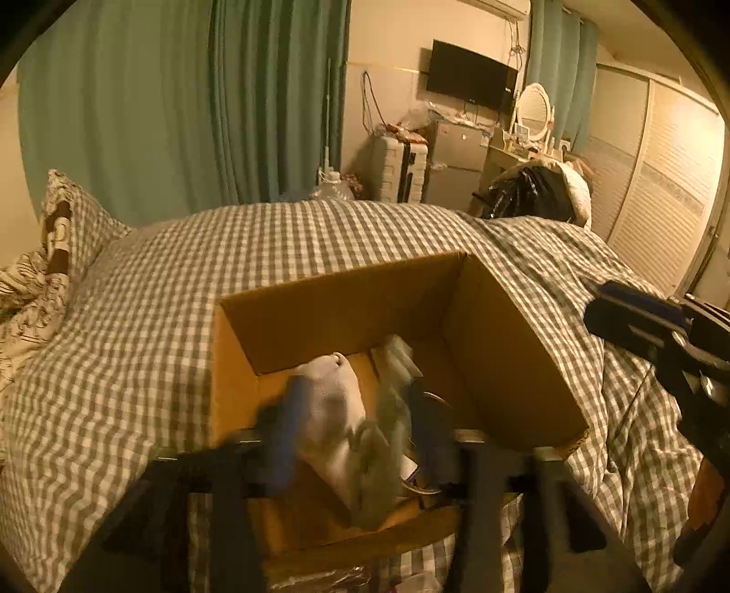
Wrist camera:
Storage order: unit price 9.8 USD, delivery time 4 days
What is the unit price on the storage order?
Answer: The unit price is 9.8 USD.
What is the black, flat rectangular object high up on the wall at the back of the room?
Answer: It looks like a flat-screen TV or monitor mounted on the wall.
i need the depth for the open cardboard box near (497, 319)
Answer: About 0.211 m from the camera.
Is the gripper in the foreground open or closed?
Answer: The gripper's jaws are apart, with a blurry pale item between them.
Tell me whether point (510, 153) is closer to the camera than point (513, 229).
Answer: No.
If you stretched a string from point (510, 153) straight to the open cardboard box near (497, 319), how long would it be?
Answer: Best guess: 2.041 m.
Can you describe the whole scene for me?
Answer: This is a bedroom where a brown container holding a few items sits on a bed with checked bedding, and a gripper is reaching into it. Behind the bed are green curtains, a pale suitcase, a small grey cabinet or fridge and an oval mirror. A wardrobe with sliding doors stands on the right.
